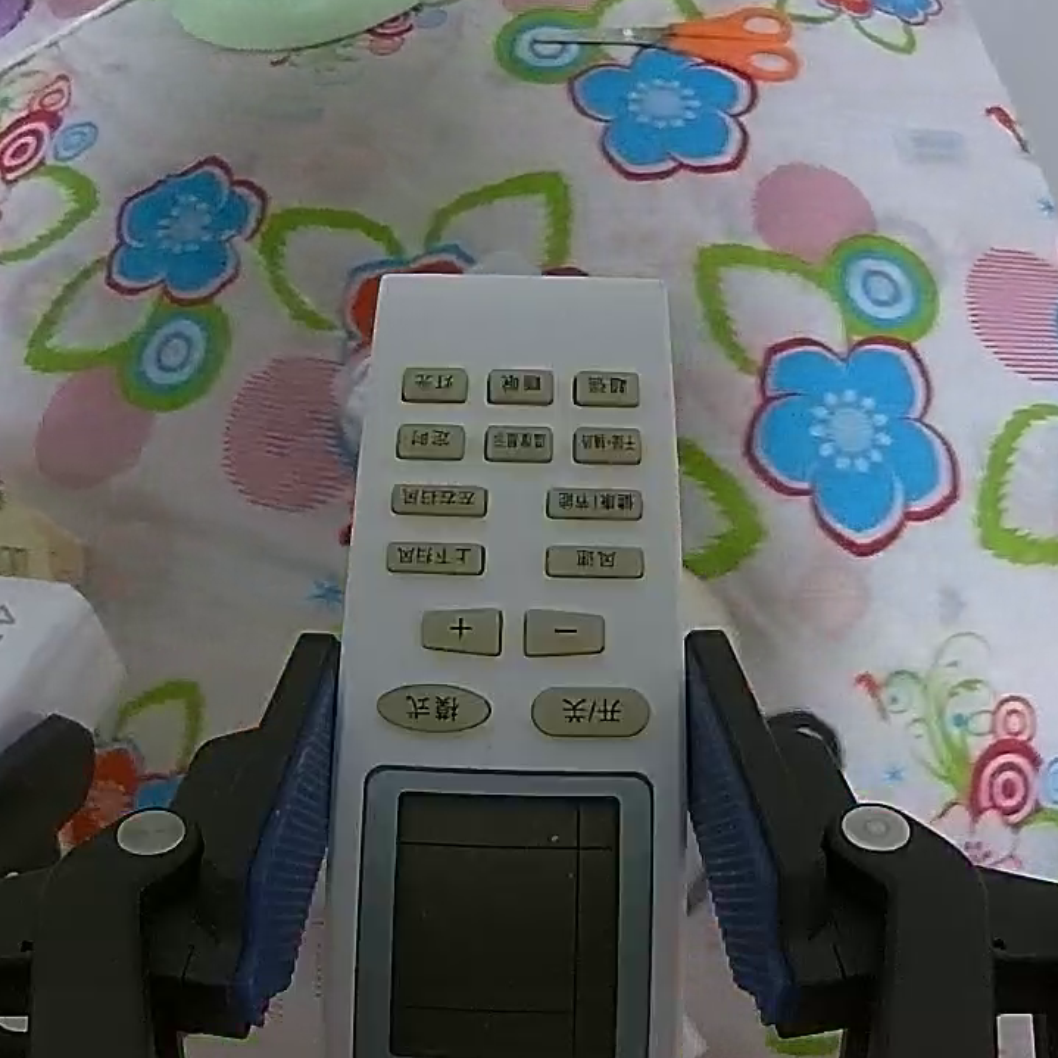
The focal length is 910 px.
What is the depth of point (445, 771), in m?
0.104
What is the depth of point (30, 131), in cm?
42.1
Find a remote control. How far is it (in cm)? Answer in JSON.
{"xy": [505, 807], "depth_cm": 10.2}
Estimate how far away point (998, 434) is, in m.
0.305
